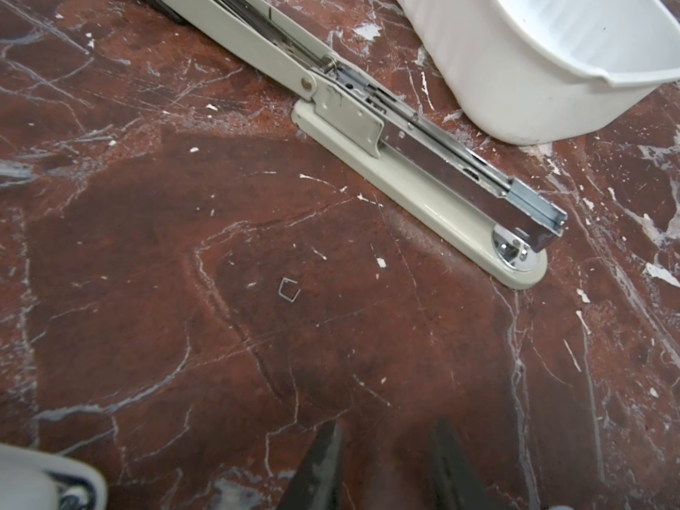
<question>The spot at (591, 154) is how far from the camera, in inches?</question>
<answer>9.0</answer>
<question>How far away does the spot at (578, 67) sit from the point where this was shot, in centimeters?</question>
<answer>14.7</answer>
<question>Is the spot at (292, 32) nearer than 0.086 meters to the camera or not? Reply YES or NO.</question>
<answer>NO</answer>
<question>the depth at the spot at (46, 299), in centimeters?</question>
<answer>13.3</answer>
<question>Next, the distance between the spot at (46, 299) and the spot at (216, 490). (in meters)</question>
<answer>0.083</answer>
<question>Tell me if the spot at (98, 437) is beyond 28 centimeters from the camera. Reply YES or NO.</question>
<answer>NO</answer>
